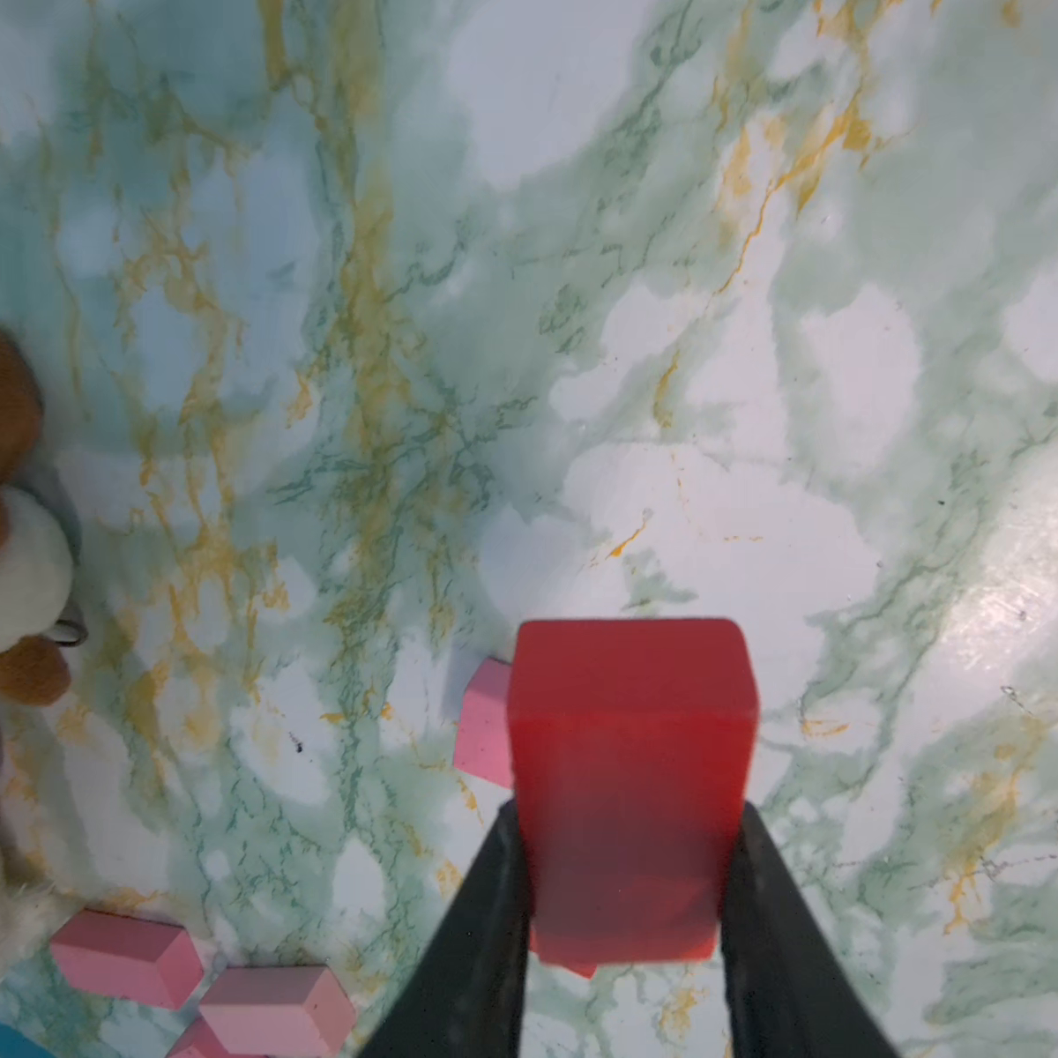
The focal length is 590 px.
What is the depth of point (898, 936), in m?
0.18
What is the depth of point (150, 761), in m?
0.23
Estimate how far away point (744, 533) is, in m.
0.15
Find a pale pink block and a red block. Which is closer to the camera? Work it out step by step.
Pale pink block: pixel (281, 1011), depth: about 23.4 cm
Red block: pixel (633, 707), depth: about 7.2 cm
Compare the depths: 7.2 < 23.4
Answer: red block
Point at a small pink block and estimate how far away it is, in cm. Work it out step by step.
Pixel: (122, 957)
Opposite edges: (51, 945), (201, 972)
Span in pixels = sqrt((201 - 51)^2 + (972 - 945)^2) = 152 px
True span: about 6.4 cm
Depth = focal length * true span / span in pixels = 590 * 6.4 / 152 = 24.8 cm
